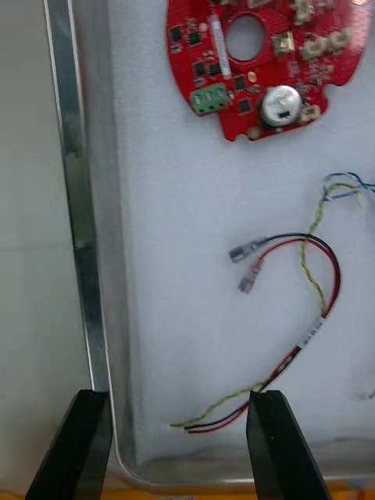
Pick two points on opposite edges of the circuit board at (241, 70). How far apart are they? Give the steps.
Physical span ≈ 8.5 cm
Edges: (172, 70), (355, 70)
Span in pixels = 355 - 172 = 183 px
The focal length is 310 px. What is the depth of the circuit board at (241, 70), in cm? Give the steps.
Depth = focal length × physical span / span in pixels = 310 × 8.5 / 183 = 14.4 cm
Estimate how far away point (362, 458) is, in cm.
20.3
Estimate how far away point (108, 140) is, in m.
0.16
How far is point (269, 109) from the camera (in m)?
0.13
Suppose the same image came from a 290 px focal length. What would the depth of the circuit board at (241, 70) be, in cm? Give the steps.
Depth = focal length × physical span / span in pixels = 290 × 8.5 / 183 = 13.5 cm
